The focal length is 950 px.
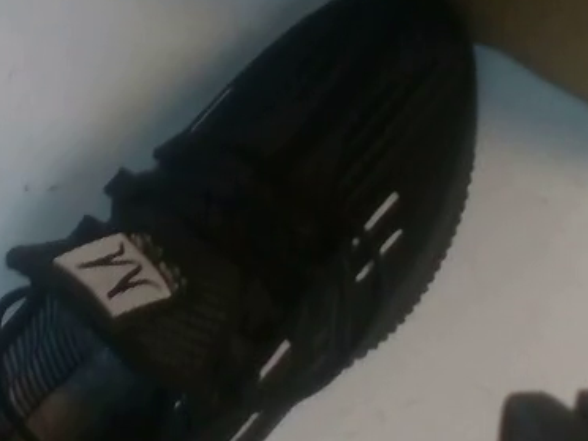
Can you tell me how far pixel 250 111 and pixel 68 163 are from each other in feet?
0.307

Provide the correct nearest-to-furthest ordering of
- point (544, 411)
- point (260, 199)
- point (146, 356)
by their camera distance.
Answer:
point (544, 411)
point (146, 356)
point (260, 199)

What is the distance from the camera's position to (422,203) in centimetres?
33.8

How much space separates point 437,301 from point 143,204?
118 mm

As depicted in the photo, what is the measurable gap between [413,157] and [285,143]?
0.045 m

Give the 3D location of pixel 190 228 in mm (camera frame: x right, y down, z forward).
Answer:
(-33, 2, 304)

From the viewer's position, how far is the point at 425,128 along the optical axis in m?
0.341

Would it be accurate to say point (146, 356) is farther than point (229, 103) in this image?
No

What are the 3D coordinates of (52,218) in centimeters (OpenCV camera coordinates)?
(-9.8, -0.1, 38.3)

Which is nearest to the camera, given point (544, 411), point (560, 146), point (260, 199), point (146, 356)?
point (544, 411)

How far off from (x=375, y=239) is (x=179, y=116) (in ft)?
0.359

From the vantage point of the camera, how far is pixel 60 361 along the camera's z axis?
1.061 feet

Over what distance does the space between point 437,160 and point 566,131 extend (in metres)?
0.059

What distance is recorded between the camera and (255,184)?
316 mm

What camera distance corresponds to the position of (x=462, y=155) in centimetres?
35.4

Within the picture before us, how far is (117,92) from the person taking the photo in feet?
1.294

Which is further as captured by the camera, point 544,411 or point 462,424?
point 462,424

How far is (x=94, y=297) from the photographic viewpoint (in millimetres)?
265

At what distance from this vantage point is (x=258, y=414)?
0.303 m

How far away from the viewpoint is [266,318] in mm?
298

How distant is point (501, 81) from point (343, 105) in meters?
0.076

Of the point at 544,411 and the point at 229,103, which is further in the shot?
the point at 229,103

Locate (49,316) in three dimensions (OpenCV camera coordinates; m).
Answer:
(-0.080, 0.032, 0.306)
